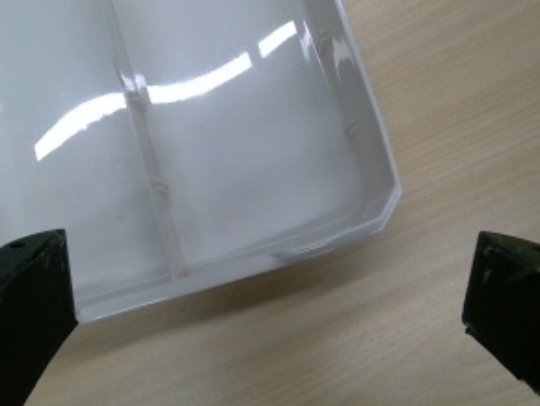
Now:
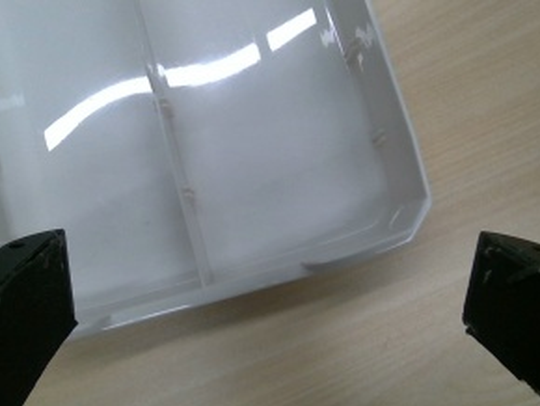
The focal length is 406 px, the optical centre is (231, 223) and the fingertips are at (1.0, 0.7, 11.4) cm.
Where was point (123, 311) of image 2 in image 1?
[94, 307]
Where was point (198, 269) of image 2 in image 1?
[168, 262]
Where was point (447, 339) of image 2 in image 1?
[424, 332]
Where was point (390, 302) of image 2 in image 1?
[365, 295]
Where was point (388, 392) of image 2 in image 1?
[365, 385]
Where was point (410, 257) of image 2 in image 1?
[385, 249]
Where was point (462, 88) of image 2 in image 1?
[434, 79]
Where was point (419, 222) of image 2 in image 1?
[390, 211]
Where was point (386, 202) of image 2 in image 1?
[360, 192]
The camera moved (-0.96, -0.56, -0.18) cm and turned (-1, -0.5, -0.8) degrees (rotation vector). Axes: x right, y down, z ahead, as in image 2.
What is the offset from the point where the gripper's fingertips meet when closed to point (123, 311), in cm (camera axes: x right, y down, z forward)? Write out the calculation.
Match in image 1: (94, 307)
Lens distortion: small
Without the rotation = (94, 307) rotated by (1, 0.5, 0.8) degrees = (97, 298)
Parallax in x = 97 - 123 = -26 px
Pixels from centre = 97 - 231 = -134 px
Depth = (focal length * move right - pixels from centre * move ahead) / parallax = (406 * (-0.96) - (-134) * (-0.18)) / (-26) = (-389.76 - 24.12) / (-26) = -413.88 / (-26) = 15.9 cm
Right of the camera = (x - centre x) * depth / focal length = (123 - 231) * 15.9 / 406 = -4.2 cm
Down from the camera = (y - centre y) * depth / focal length = (311 - 223) * 15.9 / 406 = 3.4 cm
Offset = (right, down, depth) - fingertips = (-4.2, 3.4, 15.9) - (1.0, 0.7, 11.4) = (-5.2, 2.7, 4.5) cm
Is that point where the fingertips would close? no
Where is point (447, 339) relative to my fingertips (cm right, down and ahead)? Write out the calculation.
Match in image 1: (424, 332)
Lens distortion: small
Without the rotation = (424, 332) rotated by (1, 0.5, 0.8) degrees = (426, 328)
Parallax in x = 426 - 447 = -21 px
Pixels from centre = 426 - 231 = 195 px
Depth = (focal length * move right - pixels from centre * move ahead) / parallax = (406 * (-0.96) - 195 * (-0.18)) / (-21) = (-389.76 - (-35.1)) / (-21) = -354.66 / (-21) = 16.9 cm
Right of the camera = (x - centre x) * depth / focal length = (447 - 231) * 16.9 / 406 = 9.0 cm
Down from the camera = (y - centre y) * depth / focal length = (339 - 223) * 16.9 / 406 = 4.8 cm
Offset = (right, down, depth) - fingertips = (9.0, 4.8, 16.9) - (1.0, 0.7, 11.4) = (8.0, 4.1, 5.5) cm
Is that point where the fingertips would close? no
